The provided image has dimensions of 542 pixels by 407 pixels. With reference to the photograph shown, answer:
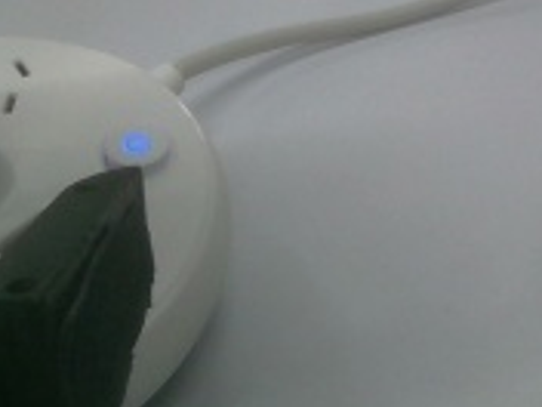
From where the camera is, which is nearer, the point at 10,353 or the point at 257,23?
the point at 10,353

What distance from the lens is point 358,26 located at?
0.242 metres

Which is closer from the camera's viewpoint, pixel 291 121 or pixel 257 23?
pixel 291 121

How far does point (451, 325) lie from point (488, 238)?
0.032 metres

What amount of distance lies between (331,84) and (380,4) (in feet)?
0.181

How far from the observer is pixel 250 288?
0.168m

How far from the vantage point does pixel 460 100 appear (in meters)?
0.223

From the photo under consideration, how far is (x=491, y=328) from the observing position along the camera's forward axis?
0.540 ft

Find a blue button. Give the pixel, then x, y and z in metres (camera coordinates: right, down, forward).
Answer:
[133,140], at (-0.032, -0.015, 0.156)

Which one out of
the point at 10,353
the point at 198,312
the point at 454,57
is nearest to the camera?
the point at 10,353

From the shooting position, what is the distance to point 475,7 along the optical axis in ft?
0.869

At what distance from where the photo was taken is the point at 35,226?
0.080 metres

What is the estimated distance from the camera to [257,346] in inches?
6.19

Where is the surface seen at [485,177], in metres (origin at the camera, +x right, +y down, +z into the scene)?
(0.065, -0.008, 0.200)

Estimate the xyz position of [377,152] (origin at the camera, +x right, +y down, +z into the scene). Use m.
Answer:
(0.033, -0.016, 0.204)

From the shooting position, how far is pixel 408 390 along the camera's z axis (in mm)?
152

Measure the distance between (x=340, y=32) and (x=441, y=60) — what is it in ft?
0.125

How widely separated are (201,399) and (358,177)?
0.266 feet
